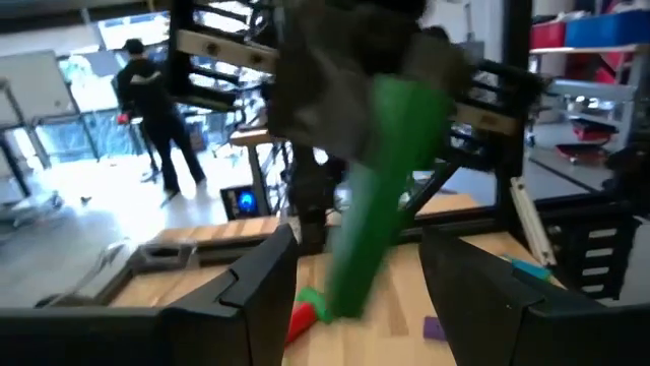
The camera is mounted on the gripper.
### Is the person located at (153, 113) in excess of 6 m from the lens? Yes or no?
no

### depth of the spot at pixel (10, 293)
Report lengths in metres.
It's 2.23 m away.

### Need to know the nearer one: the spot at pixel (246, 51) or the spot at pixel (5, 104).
The spot at pixel (246, 51), by the look of it.

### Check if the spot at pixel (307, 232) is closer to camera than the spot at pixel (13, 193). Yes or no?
yes

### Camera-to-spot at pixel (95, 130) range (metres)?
4.07 m, roughly.

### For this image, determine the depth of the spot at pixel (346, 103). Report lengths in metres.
I'd say 0.10 m.

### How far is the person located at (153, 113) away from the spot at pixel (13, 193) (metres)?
approx 1.95 m

